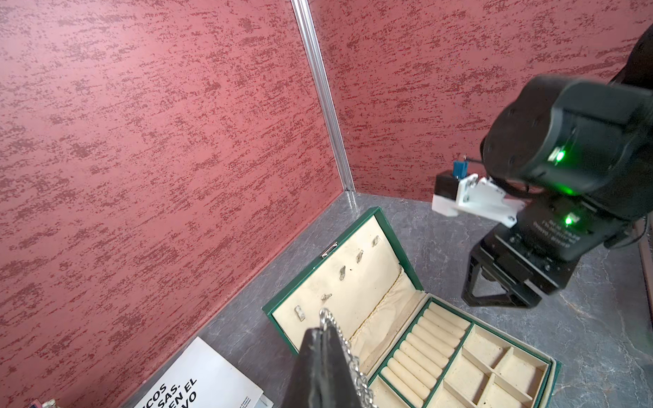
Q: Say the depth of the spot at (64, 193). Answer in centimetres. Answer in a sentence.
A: Relative to the camera, the spot at (64, 193) sits at a depth of 40.0 cm.
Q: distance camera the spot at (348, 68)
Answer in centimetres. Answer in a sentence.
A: Measured from the camera, the spot at (348, 68) is 74.1 cm away.
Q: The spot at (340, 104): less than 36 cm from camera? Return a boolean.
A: false
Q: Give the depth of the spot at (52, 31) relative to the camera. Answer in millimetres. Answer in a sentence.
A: The camera is separated from the spot at (52, 31) by 367 mm.
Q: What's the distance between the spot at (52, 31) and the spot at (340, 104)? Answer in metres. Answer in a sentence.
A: The spot at (52, 31) and the spot at (340, 104) sit about 0.668 m from each other.
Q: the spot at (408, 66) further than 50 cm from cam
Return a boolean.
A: true
